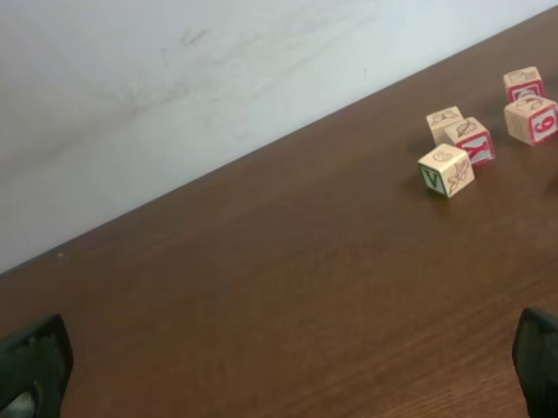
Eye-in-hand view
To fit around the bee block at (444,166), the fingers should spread 41 millimetres.
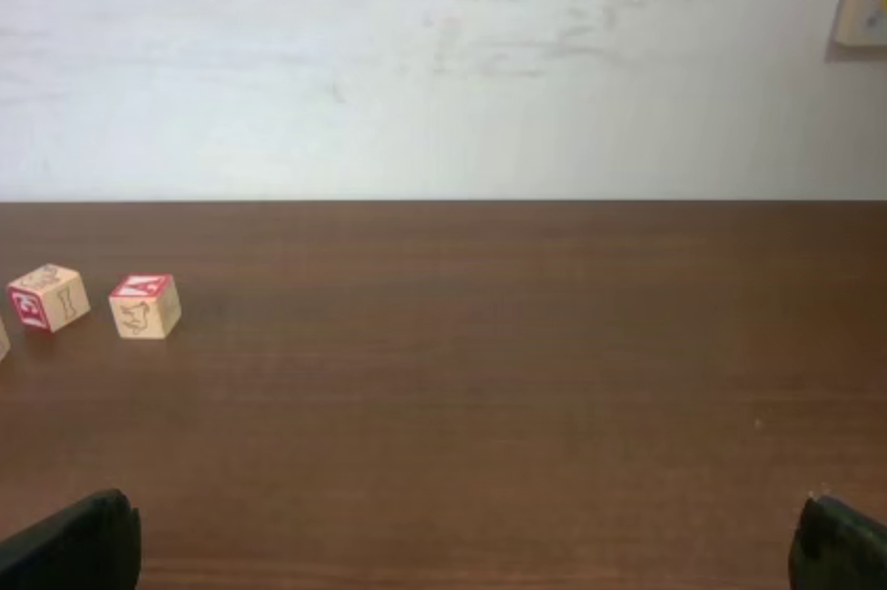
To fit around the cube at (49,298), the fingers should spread 44 millimetres.
